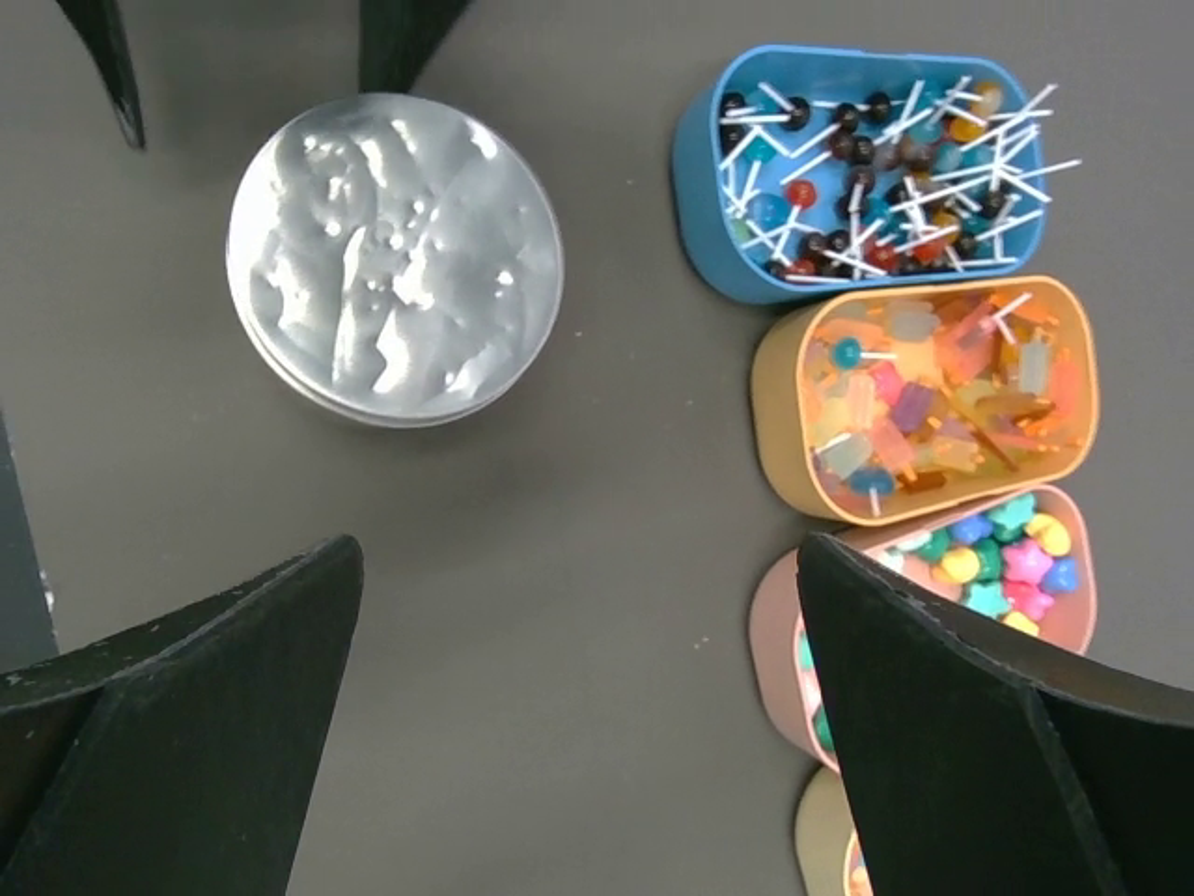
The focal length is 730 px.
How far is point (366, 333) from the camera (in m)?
0.180
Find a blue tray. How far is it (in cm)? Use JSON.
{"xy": [877, 172], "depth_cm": 35.8}
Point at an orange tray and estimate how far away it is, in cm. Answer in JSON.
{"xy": [928, 396], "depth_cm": 36.6}
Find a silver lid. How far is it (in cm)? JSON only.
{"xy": [394, 256], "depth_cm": 18.3}
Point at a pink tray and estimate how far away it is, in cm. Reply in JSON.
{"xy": [777, 644], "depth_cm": 32.0}
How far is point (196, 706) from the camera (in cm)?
8.6
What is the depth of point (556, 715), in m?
0.309
